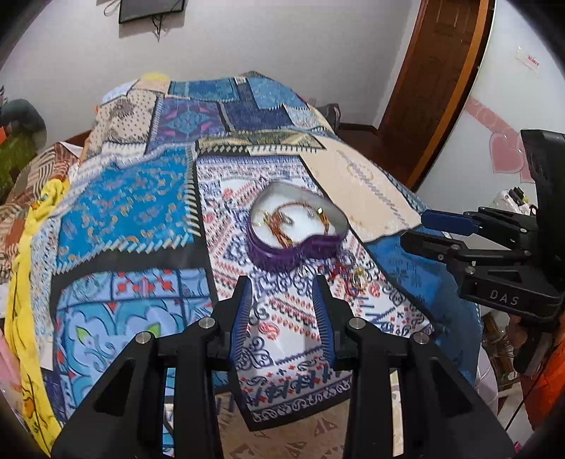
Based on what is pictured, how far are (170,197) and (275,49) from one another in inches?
58.40

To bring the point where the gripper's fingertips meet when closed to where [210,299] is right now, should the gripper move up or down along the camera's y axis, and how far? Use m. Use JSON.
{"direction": "down", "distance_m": 0.029}

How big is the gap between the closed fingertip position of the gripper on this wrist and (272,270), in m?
0.06

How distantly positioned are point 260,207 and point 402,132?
6.745ft

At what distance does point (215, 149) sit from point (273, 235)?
0.643ft

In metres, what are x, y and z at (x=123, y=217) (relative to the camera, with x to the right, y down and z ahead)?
(-0.187, -0.012, 0.205)

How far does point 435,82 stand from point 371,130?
0.95 meters

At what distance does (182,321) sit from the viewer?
152mm

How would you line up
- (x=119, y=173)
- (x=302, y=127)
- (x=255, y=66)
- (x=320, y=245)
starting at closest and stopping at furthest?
(x=320, y=245) < (x=119, y=173) < (x=302, y=127) < (x=255, y=66)

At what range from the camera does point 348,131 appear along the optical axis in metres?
1.93

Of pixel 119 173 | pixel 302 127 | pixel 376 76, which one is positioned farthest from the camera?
pixel 376 76

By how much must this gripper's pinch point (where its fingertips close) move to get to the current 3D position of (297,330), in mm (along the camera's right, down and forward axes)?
(11, 48, 31)

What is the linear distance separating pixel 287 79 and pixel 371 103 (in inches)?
38.63

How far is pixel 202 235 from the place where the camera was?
8.49 inches

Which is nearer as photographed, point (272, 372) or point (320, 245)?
point (272, 372)

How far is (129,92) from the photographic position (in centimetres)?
43.2

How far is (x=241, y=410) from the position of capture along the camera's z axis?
107 mm

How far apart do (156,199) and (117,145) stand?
29.7 centimetres

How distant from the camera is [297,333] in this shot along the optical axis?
0.16 m

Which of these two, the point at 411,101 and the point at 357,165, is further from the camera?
the point at 411,101

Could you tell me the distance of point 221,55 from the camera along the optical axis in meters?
1.03

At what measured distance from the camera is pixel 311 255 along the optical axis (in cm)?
20.6

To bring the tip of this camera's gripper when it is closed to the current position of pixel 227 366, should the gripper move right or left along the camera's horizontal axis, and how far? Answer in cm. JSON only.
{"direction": "left", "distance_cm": 1.9}

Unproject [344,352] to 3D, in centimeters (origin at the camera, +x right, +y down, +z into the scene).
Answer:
(2.1, 4.2, 6.2)

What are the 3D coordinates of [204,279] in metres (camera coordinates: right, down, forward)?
(-0.073, 0.048, 0.186)

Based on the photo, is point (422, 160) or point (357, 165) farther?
point (422, 160)

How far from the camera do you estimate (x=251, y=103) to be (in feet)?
2.08
